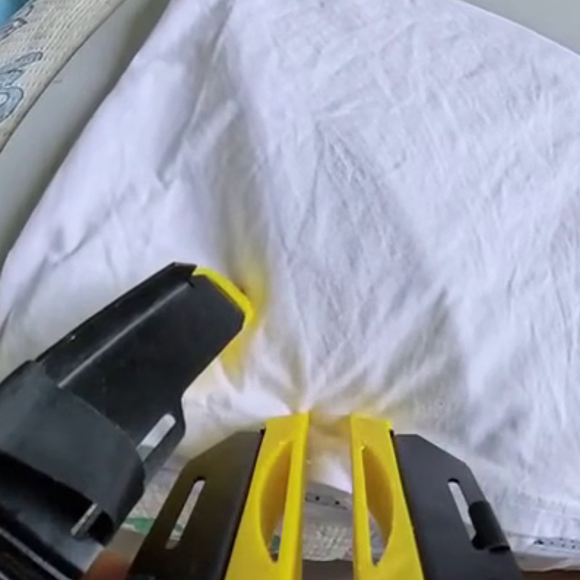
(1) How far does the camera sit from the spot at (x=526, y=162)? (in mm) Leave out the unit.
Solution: 272
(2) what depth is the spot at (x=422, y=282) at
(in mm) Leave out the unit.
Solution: 218
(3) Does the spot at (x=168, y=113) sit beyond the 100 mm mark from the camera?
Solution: Yes
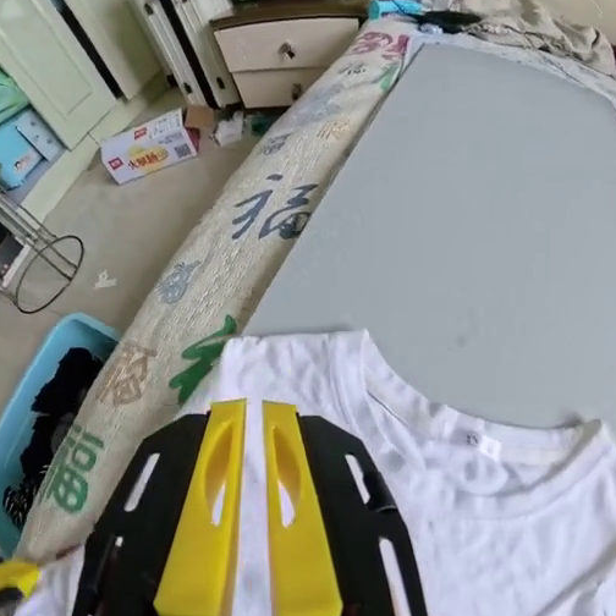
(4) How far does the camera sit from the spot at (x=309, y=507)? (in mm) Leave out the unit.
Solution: 70
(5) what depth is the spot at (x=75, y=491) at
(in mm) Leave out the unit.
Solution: 323
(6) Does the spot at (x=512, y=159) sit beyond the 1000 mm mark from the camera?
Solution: No
